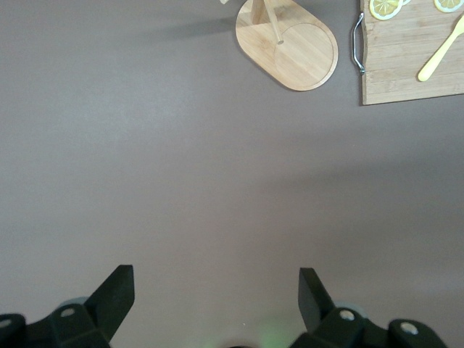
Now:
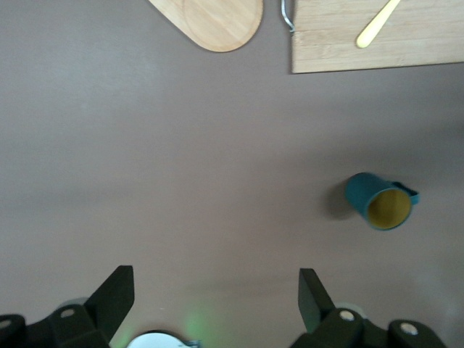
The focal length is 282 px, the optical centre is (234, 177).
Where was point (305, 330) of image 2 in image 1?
on the gripper
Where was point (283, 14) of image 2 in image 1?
[354, 58]
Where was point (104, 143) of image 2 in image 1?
[201, 171]
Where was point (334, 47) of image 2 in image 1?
[399, 82]
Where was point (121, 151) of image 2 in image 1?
[216, 178]
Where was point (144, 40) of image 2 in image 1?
[240, 84]
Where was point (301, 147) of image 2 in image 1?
[371, 167]
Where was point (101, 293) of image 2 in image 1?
on the gripper
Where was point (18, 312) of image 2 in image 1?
hidden
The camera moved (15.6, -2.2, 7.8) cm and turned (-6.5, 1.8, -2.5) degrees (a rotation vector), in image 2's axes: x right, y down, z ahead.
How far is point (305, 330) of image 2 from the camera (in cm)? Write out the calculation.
Same point in image 1: it moves with the camera, so can't triangulate
Depth by eye ≈ 68.1 cm
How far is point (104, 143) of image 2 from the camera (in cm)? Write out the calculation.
Same point in image 1: (201, 171)
Lens distortion: small
Corrected for the turn = (201, 171) rotated by (6.5, -1.8, 2.5) degrees = (193, 137)
Disparity in x = 193 - 104 = 89 px
Pixels from centre = 193 - 234 = -41 px
Depth = (focal length * move right - pixels from centre * move ahead) / disparity = (282 * 15.6 - (-41) * 7.8) / 89 = (4399.2 - (-319.8)) / 89 = 4719 / 89 = 53.0 cm
